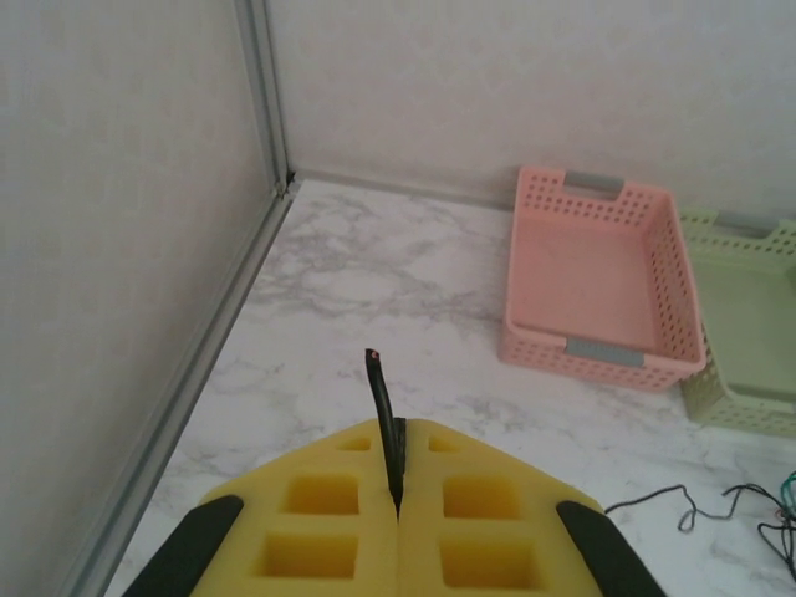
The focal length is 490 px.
**Identify the grey studded grip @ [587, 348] and give its position relative to the camera as x, y, z in inches, using the axes x right, y down, z forward.**
(7.8, 2.1, 19.8)

